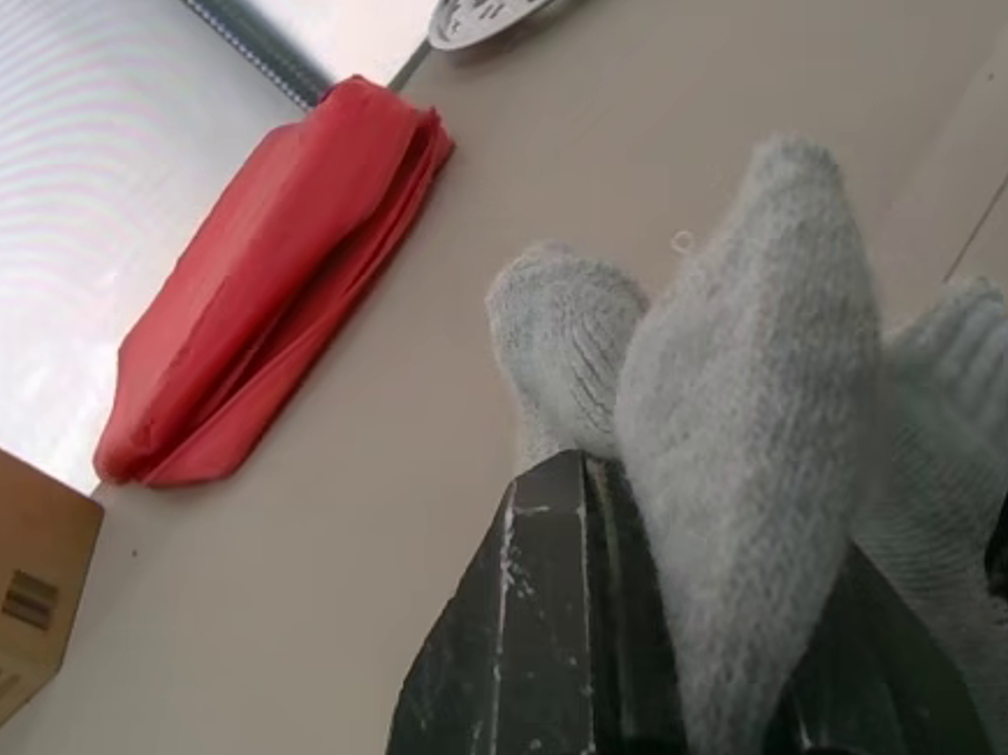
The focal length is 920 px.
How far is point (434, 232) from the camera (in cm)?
40.7
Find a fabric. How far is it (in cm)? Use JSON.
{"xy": [323, 202], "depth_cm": 38.3}
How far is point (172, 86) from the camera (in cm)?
68.7
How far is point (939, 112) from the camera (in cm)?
19.9
